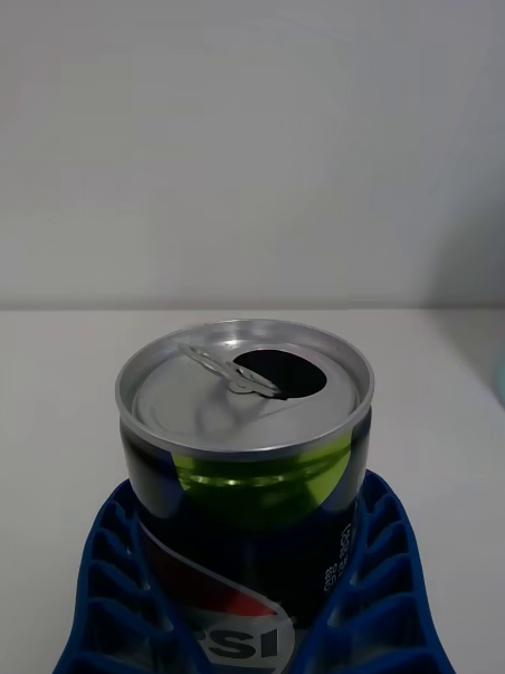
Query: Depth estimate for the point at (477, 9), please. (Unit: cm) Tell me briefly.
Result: Relative to the camera, the point at (477, 9) sits at a depth of 29.4 centimetres.
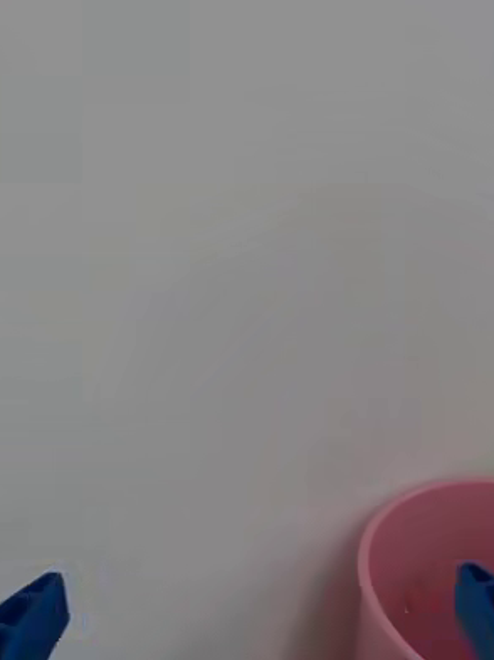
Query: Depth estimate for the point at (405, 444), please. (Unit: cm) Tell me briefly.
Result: Relative to the camera, the point at (405, 444) sits at a depth of 32.7 centimetres.
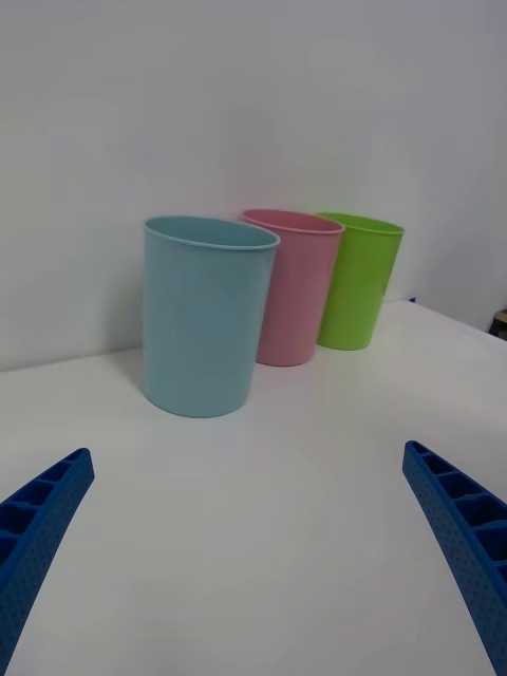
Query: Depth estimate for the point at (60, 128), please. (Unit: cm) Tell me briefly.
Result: Relative to the camera, the point at (60, 128) sits at a depth of 48.8 centimetres.
